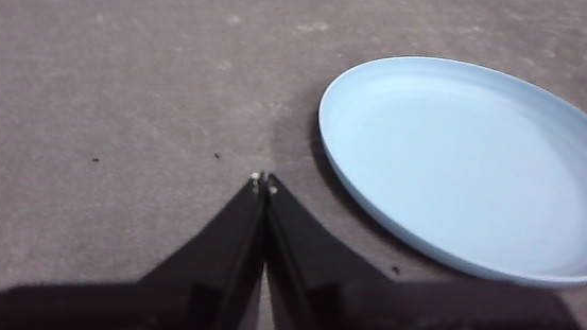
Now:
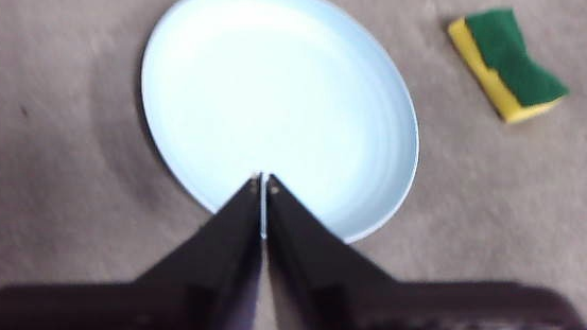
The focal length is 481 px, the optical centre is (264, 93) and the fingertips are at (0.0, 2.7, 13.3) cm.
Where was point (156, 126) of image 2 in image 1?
[337, 165]
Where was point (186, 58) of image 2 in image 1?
[357, 118]
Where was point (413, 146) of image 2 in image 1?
out of view
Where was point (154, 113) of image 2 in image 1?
[333, 155]
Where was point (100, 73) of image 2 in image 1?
[280, 132]
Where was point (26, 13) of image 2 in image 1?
[218, 91]
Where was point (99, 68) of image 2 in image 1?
[279, 128]
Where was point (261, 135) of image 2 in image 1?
[449, 186]
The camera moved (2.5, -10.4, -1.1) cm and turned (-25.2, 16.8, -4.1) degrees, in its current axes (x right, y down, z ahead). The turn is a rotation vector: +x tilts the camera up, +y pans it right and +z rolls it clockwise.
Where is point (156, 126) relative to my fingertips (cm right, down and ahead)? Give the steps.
In image 1: (337, 165)
Lens distortion: small
Without the rotation = (337, 165) rotated by (25.2, -16.8, 4.1) degrees = (195, -53)
Shift in y = -53 - 126 = -179 px
Pixels from centre = -53 - 93 = -146 px
Depth = (focal length * move down - pixels from centre * move ahead) / shift = (481 * (-10.4) - (-146) * (-1.1)) / (-179) = (-5002.4 - 160.6) / (-179) = -5163 / (-179) = 28.8 cm
Right of the camera = (x - centre x) * depth / focal length = (156 - 264) * 28.8 / 481 = -6.5 cm
Down from the camera = (y - centre y) * depth / focal length = (126 - 93) * 28.8 / 481 = 2.0 cm
Offset = (right, down, depth) - fingertips = (-6.5, 2.0, 28.8) - (0.0, 2.7, 13.3) = (-6.5, -0.7, 15.5) cm
Between the fingers? no
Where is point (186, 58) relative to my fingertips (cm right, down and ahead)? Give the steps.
In image 1: (357, 118)
Lens distortion: small
Without the rotation = (357, 118) rotated by (25.2, -16.8, 4.1) degrees = (220, -102)
Shift in y = -102 - 58 = -160 px
Pixels from centre = -102 - 93 = -195 px
Depth = (focal length * move down - pixels from centre * move ahead) / shift = (481 * (-10.4) - (-195) * (-1.1)) / (-160) = (-5002.4 - 214.5) / (-160) = -5216.9 / (-160) = 32.6 cm
Right of the camera = (x - centre x) * depth / focal length = (186 - 264) * 32.6 / 481 = -5.3 cm
Down from the camera = (y - centre y) * depth / focal length = (58 - 93) * 32.6 / 481 = -2.4 cm
Offset = (right, down, depth) - fingertips = (-5.3, -2.4, 32.6) - (0.0, 2.7, 13.3) = (-5.3, -5.1, 19.3) cm
Between the fingers? no
